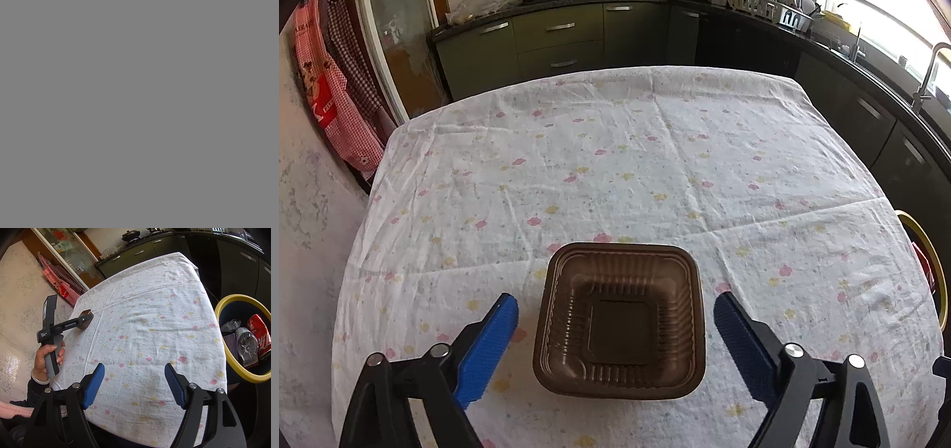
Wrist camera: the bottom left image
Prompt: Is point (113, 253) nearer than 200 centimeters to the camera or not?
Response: Yes

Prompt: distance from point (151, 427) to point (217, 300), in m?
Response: Close to 1.245 meters.

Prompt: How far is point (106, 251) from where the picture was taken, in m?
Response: 1.249 meters, roughly.

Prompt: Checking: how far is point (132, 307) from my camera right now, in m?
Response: Maybe 0.249 meters.

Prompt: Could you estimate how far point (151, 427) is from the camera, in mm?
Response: Approximately 98 millimeters.

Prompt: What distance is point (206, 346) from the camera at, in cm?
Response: The camera is 12.1 centimeters from point (206, 346).

